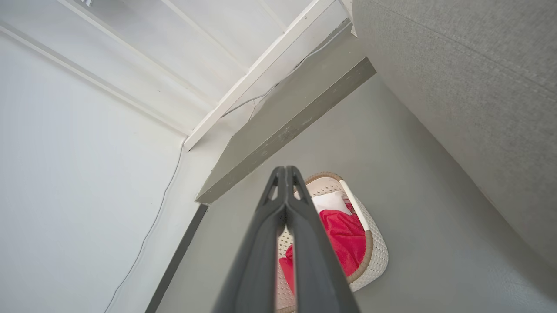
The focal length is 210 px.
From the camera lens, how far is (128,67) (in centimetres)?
81.5

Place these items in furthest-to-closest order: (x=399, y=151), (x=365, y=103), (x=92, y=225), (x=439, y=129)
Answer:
(x=92, y=225) > (x=365, y=103) > (x=399, y=151) > (x=439, y=129)

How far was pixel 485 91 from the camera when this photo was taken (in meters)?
0.17

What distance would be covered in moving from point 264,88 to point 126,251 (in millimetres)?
948

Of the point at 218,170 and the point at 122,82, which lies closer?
the point at 122,82

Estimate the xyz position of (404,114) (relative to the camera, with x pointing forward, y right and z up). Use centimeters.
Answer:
(54.0, 31.6, 10.3)

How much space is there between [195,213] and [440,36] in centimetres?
108.9

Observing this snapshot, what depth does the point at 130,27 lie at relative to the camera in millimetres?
810

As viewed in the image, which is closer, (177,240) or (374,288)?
(374,288)

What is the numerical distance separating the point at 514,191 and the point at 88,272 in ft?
4.04

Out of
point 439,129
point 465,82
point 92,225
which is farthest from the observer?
point 92,225

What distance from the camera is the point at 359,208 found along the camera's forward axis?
0.35 metres

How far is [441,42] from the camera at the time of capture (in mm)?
206

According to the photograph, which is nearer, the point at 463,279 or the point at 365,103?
the point at 463,279

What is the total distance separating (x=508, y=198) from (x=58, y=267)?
1.24 meters

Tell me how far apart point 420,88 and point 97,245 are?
1.15 metres

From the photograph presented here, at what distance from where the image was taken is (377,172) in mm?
518

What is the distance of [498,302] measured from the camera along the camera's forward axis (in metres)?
0.28

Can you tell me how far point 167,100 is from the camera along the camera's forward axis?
912 millimetres

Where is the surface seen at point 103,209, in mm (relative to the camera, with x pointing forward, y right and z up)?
(817, -696, -217)

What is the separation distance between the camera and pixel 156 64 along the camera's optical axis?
0.73m

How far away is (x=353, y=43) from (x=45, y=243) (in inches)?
51.26

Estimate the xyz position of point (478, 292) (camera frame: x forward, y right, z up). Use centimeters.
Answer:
(30.0, 29.6, -20.7)
